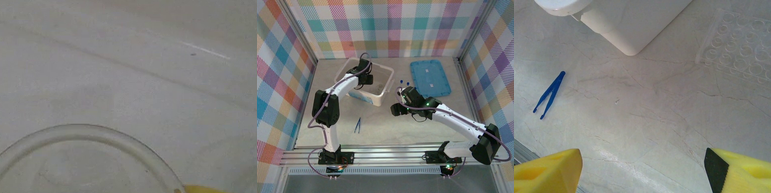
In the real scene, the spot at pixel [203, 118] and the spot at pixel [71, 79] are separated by 6.9 cm, point to point.
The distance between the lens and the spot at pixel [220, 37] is 19.7 cm.
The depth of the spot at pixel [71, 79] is 19.6 cm.
